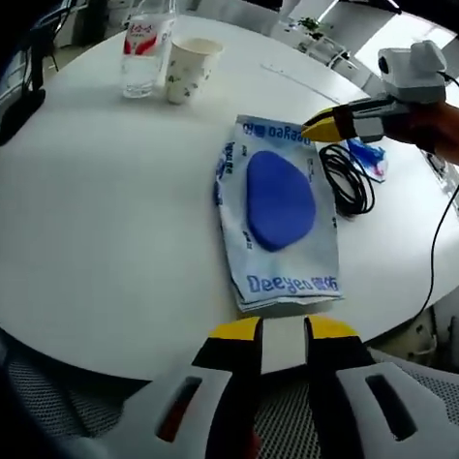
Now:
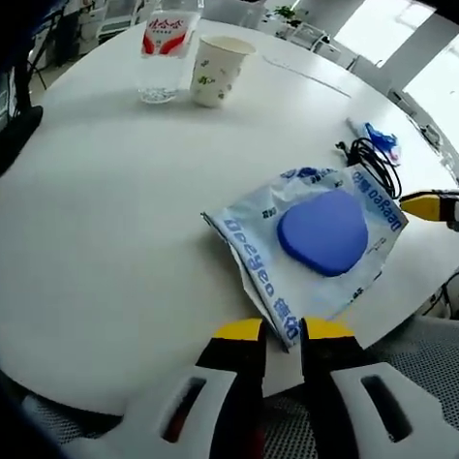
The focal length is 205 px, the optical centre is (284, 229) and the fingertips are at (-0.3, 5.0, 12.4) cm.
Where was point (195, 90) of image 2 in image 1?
[167, 87]
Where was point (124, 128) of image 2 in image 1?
[105, 118]
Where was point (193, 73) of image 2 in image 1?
[166, 71]
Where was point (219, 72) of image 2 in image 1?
[183, 71]
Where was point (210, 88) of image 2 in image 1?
[177, 86]
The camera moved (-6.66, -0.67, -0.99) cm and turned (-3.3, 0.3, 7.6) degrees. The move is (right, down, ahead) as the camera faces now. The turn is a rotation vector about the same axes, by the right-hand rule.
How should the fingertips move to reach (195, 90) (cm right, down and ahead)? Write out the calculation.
Match in image 1: (167, 87)
Lens distortion: too large to triangulate
Depth by eye: about 17.4 cm
Right of the camera: about -10.0 cm
Down from the camera: about -15.5 cm
Offset = (right, down, depth) - fingertips = (-10.0, -15.5, 17.4) - (-0.3, 5.0, 12.4) = (-9.7, -20.5, 5.0) cm
Would the fingertips close on that exact spot? no
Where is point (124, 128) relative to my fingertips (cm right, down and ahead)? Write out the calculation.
Match in image 1: (105, 118)
Lens distortion: too large to triangulate
Depth by eye: about 13.3 cm
Right of the camera: about -15.3 cm
Down from the camera: about -9.7 cm
Offset = (right, down, depth) - fingertips = (-15.3, -9.7, 13.3) - (-0.3, 5.0, 12.4) = (-15.0, -14.7, 0.9) cm
Would the fingertips close on that exact spot? no
